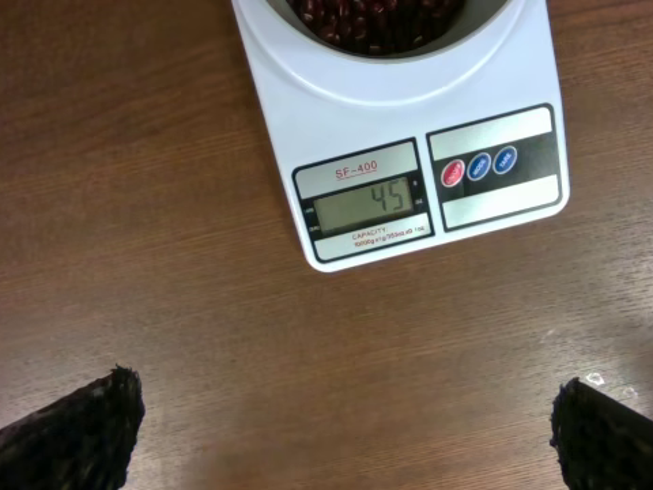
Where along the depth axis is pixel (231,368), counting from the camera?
around 28 centimeters
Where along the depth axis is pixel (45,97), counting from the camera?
around 26 centimeters
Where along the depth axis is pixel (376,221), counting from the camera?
around 24 centimeters
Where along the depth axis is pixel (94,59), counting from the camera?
around 25 centimeters
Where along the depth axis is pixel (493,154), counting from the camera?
around 23 centimeters
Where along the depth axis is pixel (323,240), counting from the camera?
around 25 centimeters
